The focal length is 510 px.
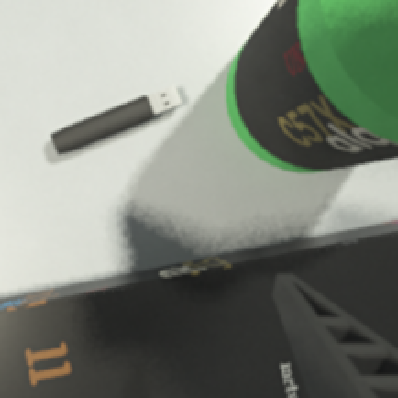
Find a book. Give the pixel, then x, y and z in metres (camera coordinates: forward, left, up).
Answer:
[162,380], at (0.178, 0.014, -0.063)

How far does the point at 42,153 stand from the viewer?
202 millimetres

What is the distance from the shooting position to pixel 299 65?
0.137 metres

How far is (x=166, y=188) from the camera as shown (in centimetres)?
21.0

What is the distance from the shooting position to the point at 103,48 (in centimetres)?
20.7

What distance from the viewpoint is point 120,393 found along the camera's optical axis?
17.5 centimetres

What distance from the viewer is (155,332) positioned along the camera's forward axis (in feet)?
0.583

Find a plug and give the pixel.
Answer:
[114, 120]

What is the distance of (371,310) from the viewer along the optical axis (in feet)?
0.624

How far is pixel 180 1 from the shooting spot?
21.3cm
